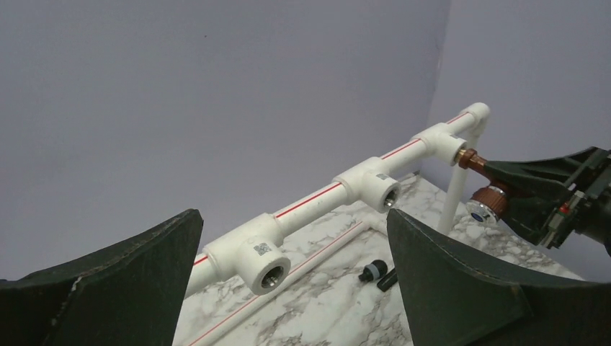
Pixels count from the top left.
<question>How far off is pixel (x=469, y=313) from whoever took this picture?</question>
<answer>7.7 centimetres</answer>
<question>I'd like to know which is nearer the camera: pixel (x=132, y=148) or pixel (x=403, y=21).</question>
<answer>pixel (x=132, y=148)</answer>
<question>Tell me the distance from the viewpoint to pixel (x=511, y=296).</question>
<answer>6.1 centimetres</answer>
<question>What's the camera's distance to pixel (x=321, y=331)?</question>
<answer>59.6 centimetres</answer>
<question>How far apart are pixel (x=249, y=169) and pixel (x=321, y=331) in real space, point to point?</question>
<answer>37.3 centimetres</answer>
